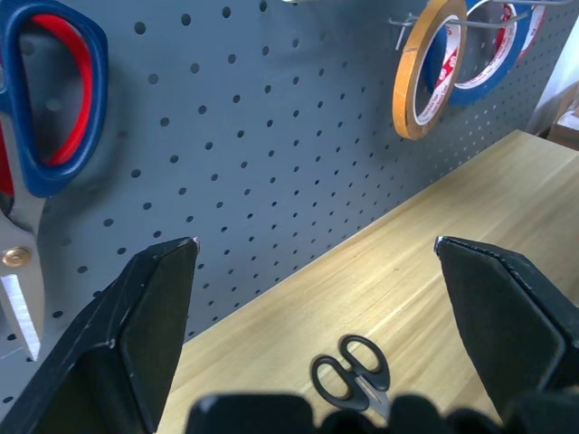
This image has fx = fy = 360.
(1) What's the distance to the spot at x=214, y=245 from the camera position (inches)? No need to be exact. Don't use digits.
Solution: eleven inches
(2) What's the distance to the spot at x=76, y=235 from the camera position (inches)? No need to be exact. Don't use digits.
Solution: eight inches
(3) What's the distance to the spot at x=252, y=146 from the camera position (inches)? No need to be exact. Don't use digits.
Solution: nine inches
